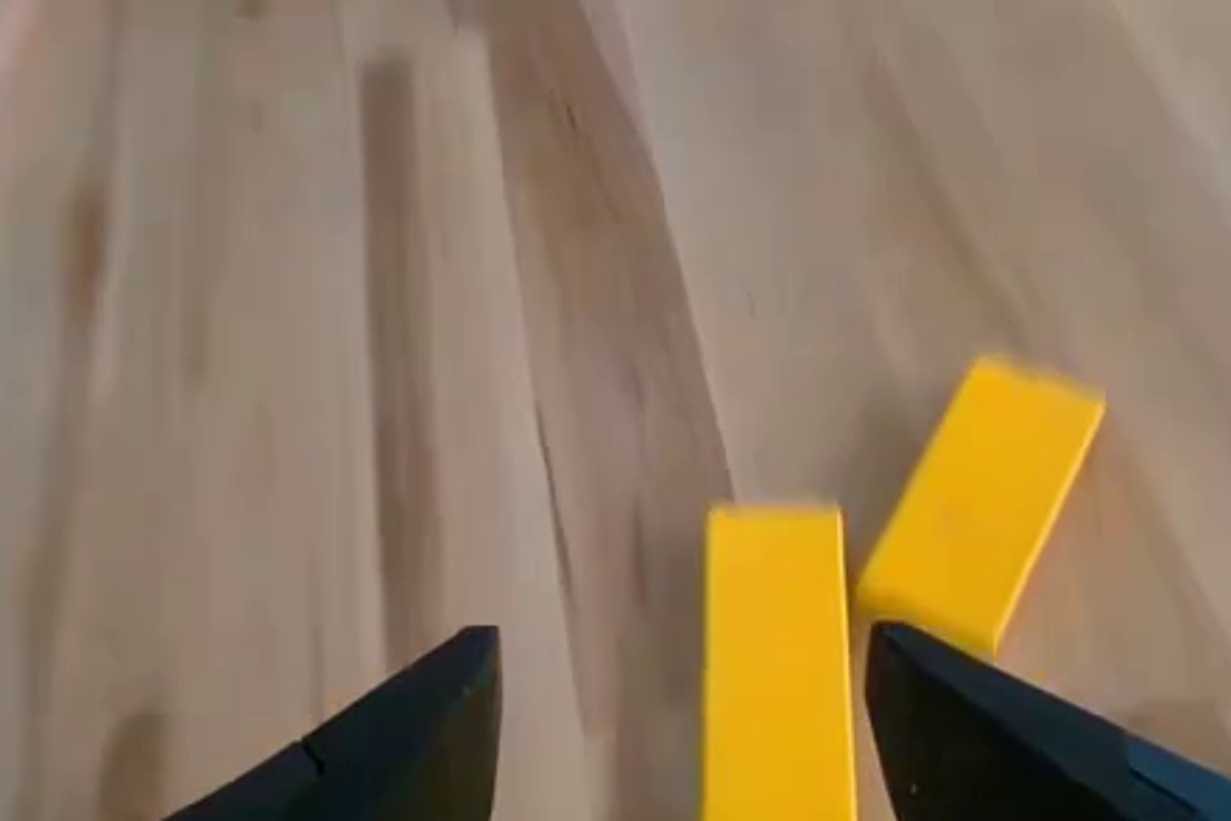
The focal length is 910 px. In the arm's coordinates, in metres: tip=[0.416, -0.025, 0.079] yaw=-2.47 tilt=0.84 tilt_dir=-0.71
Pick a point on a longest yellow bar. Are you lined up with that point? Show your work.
Longest yellow bar: at (777, 733)
Where the gripper would land if it went straight down: (739, 767)
Gap right in the image ≈ 0.008 m
Gap up in the image ≈ 0.007 m
Image right, in the arm's axes = (cos(yaw), sin(yaw)) = (cos(-2.47), sin(-2.47)) = (-0.783, -0.622)
Image up, in the arm's axes = (-sin(yaw), cos(yaw)) = (0.622, -0.783)
Move = gap right × image right + gap up × image up = 0.008 × (-0.783, -0.622) + 0.007 × (0.622, -0.783) = (-0.002, -0.010) m
New position = tip + move = (0.416, -0.025) + (-0.002, -0.010) = (0.414, -0.035) m
Length of the move = √((-0.002)² + (-0.010)²) = 0.010 m
Lined up (within 0.02 m)? 0.010 < 0.02, so yes
